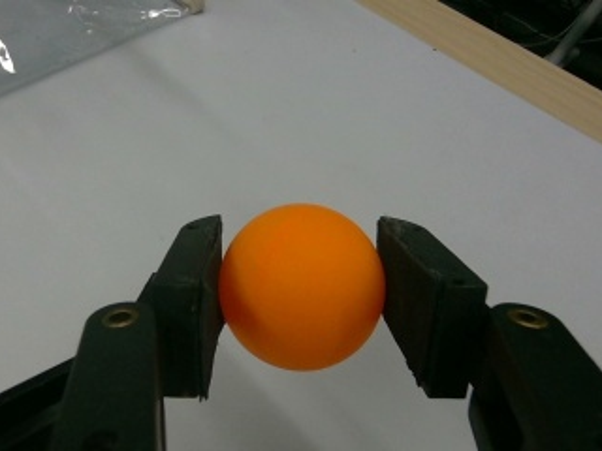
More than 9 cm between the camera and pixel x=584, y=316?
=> yes
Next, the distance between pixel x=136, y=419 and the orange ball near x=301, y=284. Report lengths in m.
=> Approximately 0.038 m.
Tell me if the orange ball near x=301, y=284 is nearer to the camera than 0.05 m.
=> no
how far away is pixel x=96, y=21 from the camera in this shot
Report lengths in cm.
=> It's 26.4 cm away.
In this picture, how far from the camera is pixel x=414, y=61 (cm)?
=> Approximately 28.5 cm.
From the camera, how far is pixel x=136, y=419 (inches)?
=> I'd estimate 1.9 in.
